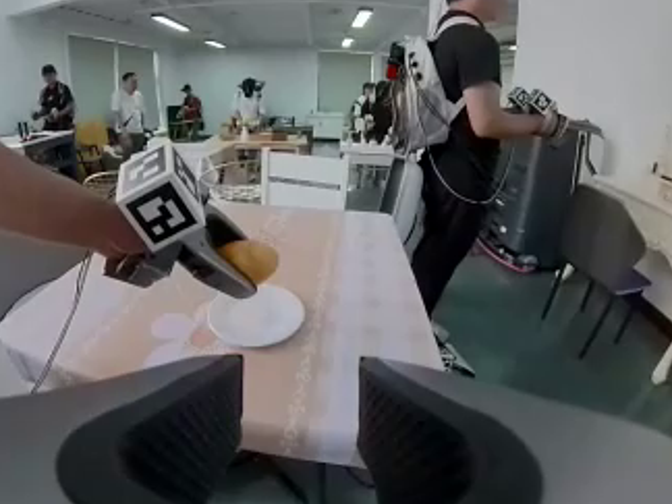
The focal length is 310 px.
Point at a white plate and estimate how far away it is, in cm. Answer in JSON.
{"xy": [264, 318], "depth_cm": 46.8}
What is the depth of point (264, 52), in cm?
522.6
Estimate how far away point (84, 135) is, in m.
4.11
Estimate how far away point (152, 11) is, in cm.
405.4
